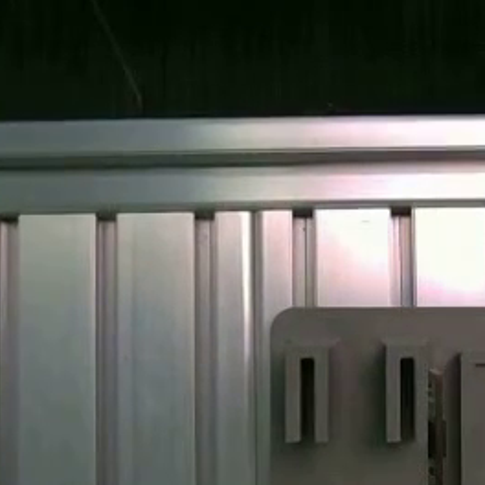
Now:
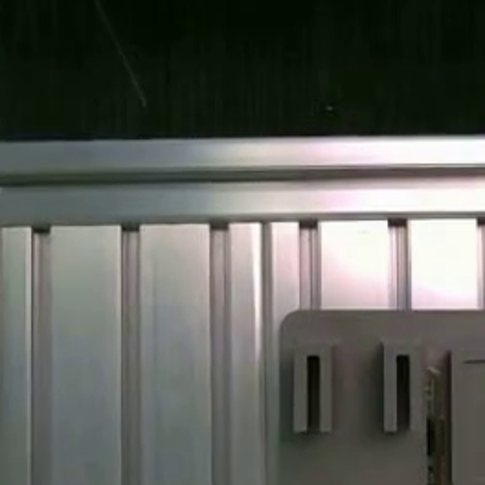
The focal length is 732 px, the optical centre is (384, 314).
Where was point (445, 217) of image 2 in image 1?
[454, 205]
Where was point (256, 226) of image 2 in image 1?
[245, 216]
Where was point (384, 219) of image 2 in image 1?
[387, 207]
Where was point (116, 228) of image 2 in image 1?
[91, 218]
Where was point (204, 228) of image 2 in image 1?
[189, 218]
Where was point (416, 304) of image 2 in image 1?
[421, 300]
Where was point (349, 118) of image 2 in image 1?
[350, 113]
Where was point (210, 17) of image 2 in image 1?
[207, 10]
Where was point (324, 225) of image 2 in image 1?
[320, 213]
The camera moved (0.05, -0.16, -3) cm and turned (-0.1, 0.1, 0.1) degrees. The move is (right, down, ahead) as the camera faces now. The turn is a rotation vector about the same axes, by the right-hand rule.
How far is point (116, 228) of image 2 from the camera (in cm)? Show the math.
Same point in image 1: (91, 218)
Lens distortion: small
Without the rotation = (91, 218) rotated by (0.1, -0.1, -0.1) degrees = (89, 217)
Shift in x = 89 - 116 = -27 px
Pixels from centre = 89 - 384 = -295 px
Depth = (focal length · move right - pixels from centre · move ahead) / shift = (732 · 0.05 - (-295) · (-3)) / (-27) = (36.6 - 885) / (-27) = -848.4 / (-27) = 31.4 cm
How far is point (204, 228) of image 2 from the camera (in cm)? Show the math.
Same point in image 1: (189, 218)
Lens distortion: small
Without the rotation = (189, 218) rotated by (0.1, -0.1, -0.1) degrees = (187, 217)
Shift in x = 187 - 204 = -17 px
Pixels from centre = 187 - 384 = -197 px
Depth = (focal length · move right - pixels from centre · move ahead) / shift = (732 · 0.05 - (-197) · (-3)) / (-17) = (36.6 - 591) / (-17) = -554.4 / (-17) = 32.6 cm
